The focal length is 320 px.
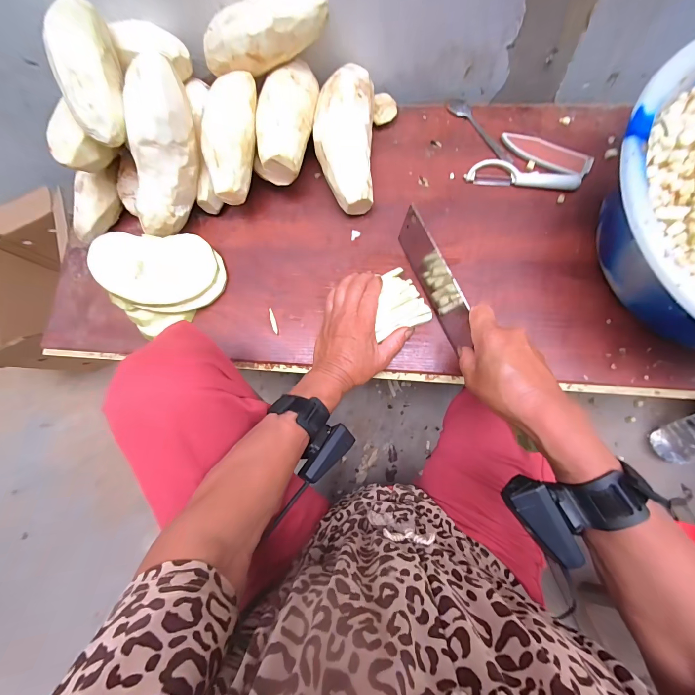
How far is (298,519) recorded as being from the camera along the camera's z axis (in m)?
0.357

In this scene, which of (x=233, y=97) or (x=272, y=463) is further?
(x=233, y=97)

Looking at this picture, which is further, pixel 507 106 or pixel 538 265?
pixel 507 106

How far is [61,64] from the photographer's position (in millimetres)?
322

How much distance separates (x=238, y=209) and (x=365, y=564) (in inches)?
18.11

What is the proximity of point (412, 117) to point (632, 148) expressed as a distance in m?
0.278

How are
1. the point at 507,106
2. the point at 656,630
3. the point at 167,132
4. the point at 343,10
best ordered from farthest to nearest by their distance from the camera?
the point at 507,106 > the point at 343,10 > the point at 167,132 > the point at 656,630

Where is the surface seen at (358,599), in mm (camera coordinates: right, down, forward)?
(7, 167, 213)

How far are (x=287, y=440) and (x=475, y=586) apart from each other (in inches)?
7.40

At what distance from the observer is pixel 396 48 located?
0.433 m

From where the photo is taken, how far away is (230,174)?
39.2 cm

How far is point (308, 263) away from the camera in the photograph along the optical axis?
17.27 inches

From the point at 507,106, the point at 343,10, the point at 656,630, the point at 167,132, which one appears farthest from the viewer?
the point at 507,106

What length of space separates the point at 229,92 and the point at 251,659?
53.0 cm

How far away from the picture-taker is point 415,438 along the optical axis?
2.127ft

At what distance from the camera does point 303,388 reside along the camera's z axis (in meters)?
0.350

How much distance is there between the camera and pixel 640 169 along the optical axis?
0.294 m

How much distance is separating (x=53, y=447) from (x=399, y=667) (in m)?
0.995

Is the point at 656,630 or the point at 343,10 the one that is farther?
the point at 343,10

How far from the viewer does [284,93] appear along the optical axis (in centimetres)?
38.6

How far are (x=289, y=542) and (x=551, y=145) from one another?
0.592 metres

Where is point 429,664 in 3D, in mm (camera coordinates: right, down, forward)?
(47, 181, 183)

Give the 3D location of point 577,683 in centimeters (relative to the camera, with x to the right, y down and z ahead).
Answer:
(13.1, 19.2, 18.4)
